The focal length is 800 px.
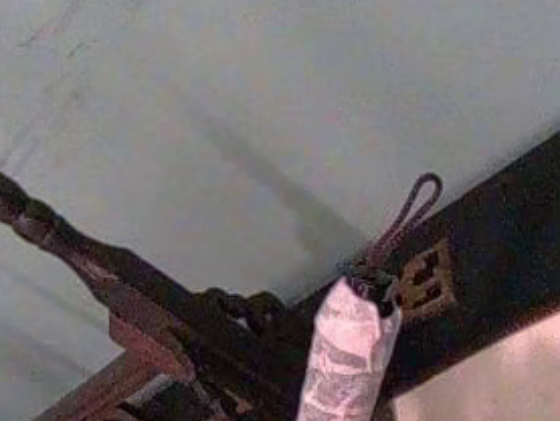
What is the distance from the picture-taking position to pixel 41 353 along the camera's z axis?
47.3cm

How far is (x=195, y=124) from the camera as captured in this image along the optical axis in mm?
359

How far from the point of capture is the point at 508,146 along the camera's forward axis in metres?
0.360

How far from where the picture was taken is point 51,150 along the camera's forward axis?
14.63 inches

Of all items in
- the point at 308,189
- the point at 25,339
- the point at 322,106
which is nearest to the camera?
the point at 322,106

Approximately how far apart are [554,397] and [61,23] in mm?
236

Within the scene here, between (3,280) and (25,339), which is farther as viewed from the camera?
(25,339)

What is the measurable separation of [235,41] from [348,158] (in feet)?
0.253

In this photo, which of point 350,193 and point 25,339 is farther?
point 25,339

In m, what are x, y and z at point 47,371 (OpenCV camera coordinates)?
(-0.145, 0.101, 0.485)

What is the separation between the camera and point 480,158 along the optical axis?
0.365 metres

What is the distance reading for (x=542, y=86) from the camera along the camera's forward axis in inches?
13.39

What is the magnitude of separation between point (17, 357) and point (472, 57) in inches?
12.53

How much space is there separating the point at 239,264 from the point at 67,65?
13.6cm

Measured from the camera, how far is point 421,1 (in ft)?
1.041

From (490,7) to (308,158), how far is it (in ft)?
0.334

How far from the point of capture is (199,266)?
1.371 ft

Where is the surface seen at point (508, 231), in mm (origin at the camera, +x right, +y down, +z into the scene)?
(93, 9, 333)

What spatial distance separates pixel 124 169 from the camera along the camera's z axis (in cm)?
37.7

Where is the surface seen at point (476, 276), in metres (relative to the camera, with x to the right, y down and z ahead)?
(0.080, 0.027, 0.332)

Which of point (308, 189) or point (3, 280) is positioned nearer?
point (308, 189)

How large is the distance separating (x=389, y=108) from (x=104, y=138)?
130 millimetres

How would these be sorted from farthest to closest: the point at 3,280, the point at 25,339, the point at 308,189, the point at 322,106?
the point at 25,339 > the point at 3,280 > the point at 308,189 > the point at 322,106
